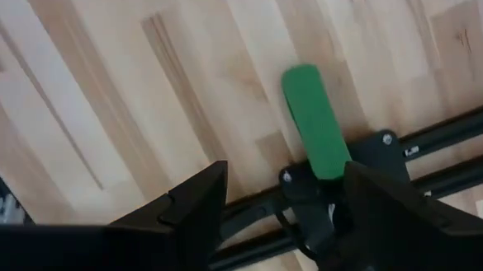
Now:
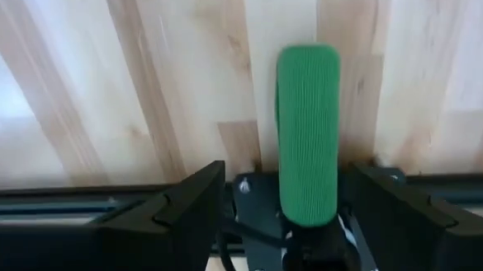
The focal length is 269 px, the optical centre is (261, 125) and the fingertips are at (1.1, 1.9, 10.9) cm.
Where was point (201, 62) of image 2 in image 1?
[234, 101]
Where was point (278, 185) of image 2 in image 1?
[309, 166]
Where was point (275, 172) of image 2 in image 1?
[305, 160]
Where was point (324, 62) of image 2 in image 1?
[309, 74]
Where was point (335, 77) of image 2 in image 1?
[319, 82]
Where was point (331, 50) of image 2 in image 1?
[311, 66]
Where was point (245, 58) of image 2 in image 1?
[260, 90]
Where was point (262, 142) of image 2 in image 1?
[289, 143]
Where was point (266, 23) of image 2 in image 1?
[266, 63]
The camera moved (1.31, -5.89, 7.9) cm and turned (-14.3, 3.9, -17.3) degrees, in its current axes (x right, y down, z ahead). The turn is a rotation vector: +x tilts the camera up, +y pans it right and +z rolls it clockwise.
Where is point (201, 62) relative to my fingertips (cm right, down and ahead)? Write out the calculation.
Same point in image 1: (234, 101)
Lens distortion: small
Corrected for the turn = (234, 101) rotated by (14.3, -3.9, 17.3) degrees = (233, 20)
Parallax in y = 20 - 62 = -42 px
Pixels from centre = 20 - 125 = -105 px
Depth = (focal length * move down - pixels from centre * move ahead) / parallax = (269 * (-5.89) - (-105) * 7.9) / (-42) = (-1584.41 - (-829.5)) / (-42) = -754.91 / (-42) = 18.0 cm
Right of the camera = (x - centre x) * depth / focal length = (201 - 261) * 18.0 / 269 = -4.0 cm
Down from the camera = (y - centre y) * depth / focal length = (62 - 125) * 18.0 / 269 = -4.2 cm
From the fingertips = (right, down, depth) - fingertips = (-4.0, -4.2, 18.0) - (1.1, 1.9, 10.9) = (-5.1, -6.1, 7.1) cm
Between the fingers? no
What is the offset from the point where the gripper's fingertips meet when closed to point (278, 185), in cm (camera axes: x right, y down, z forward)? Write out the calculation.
Same point in image 1: (309, 166)
Lens distortion: small
Corrected for the turn = (309, 166) rotated by (14.3, -3.9, 17.3) degrees = (286, 109)
Parallax in y = 109 - 185 = -76 px
Pixels from centre = 109 - 125 = -16 px
Depth = (focal length * move down - pixels from centre * move ahead) / parallax = (269 * (-5.89) - (-16) * 7.9) / (-76) = (-1584.41 - (-126.4)) / (-76) = -1458.01 / (-76) = 19.2 cm
Right of the camera = (x - centre x) * depth / focal length = (278 - 261) * 19.2 / 269 = 1.2 cm
Down from the camera = (y - centre y) * depth / focal length = (185 - 125) * 19.2 / 269 = 4.3 cm
From the fingertips = (right, down, depth) - fingertips = (1.2, 4.3, 19.2) - (1.1, 1.9, 10.9) = (0.1, 2.4, 8.3) cm
Between the fingers? no
